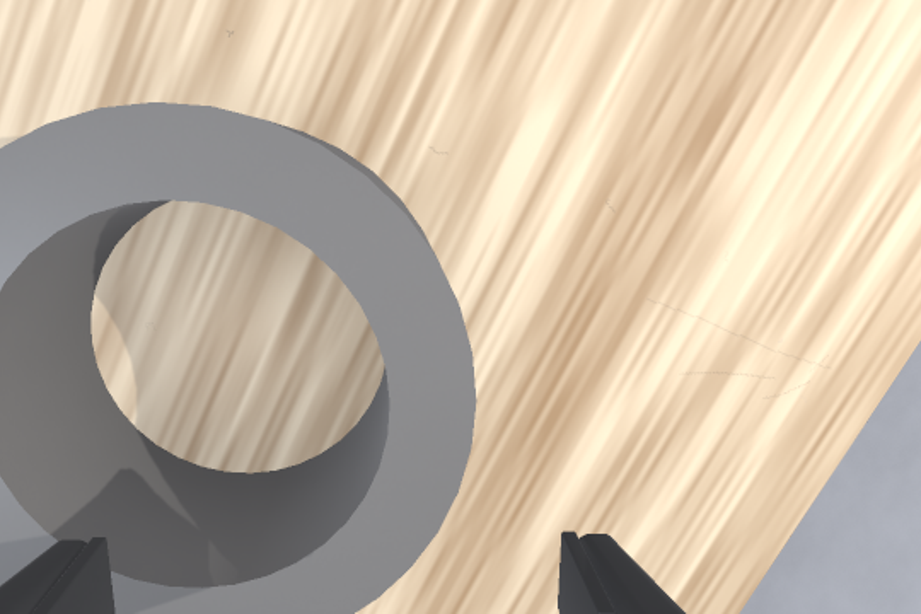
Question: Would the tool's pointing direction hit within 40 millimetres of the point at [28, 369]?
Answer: nope

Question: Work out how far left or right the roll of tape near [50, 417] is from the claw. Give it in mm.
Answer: left by 67 millimetres

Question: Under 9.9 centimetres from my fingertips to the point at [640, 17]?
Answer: nope

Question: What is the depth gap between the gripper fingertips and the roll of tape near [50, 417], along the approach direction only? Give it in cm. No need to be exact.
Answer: ~5 centimetres

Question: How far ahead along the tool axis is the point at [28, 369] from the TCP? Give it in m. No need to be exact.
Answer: ~0.05 metres

